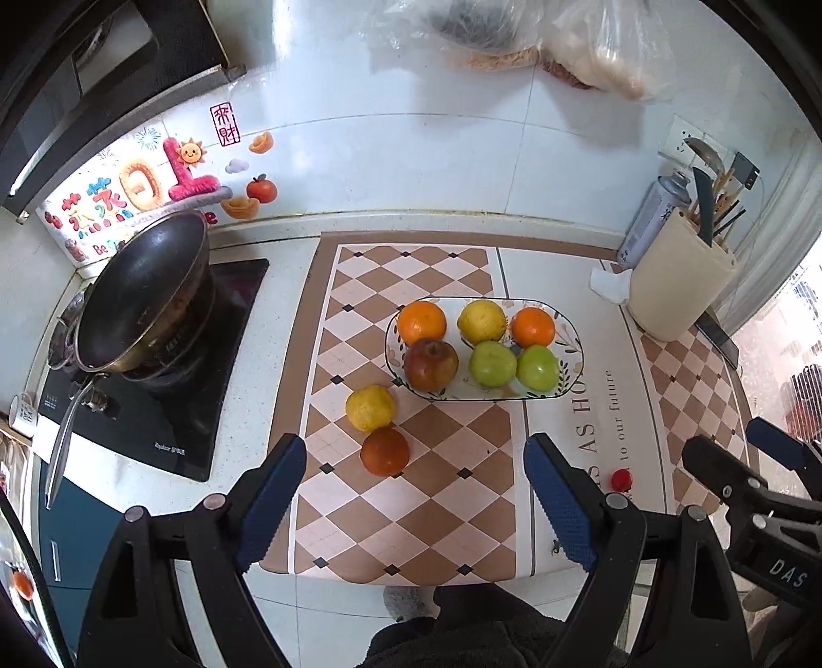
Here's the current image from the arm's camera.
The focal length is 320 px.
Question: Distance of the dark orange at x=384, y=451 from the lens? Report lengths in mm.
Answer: 323

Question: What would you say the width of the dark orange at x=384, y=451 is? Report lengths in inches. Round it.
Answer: 2

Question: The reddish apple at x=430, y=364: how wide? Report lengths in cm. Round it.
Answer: 6

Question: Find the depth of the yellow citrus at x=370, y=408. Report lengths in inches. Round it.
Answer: 14

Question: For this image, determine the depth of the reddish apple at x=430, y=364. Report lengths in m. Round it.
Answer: 0.36

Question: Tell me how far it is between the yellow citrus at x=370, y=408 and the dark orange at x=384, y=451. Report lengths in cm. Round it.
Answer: 5

